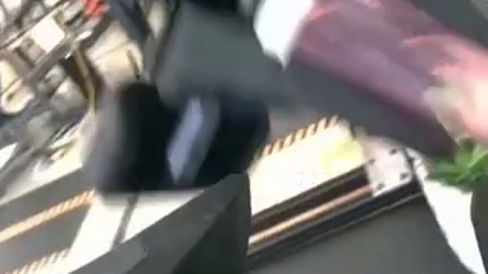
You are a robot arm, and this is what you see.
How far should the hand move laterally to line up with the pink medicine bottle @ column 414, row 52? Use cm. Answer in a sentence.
Relative to the jaws, the side-to-side position of the pink medicine bottle @ column 414, row 52 is 1 cm to the right.
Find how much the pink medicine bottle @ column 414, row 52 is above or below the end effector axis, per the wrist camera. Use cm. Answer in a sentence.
The gripper's vertical error to the pink medicine bottle @ column 414, row 52, expressed in its own frame, is 3 cm up.
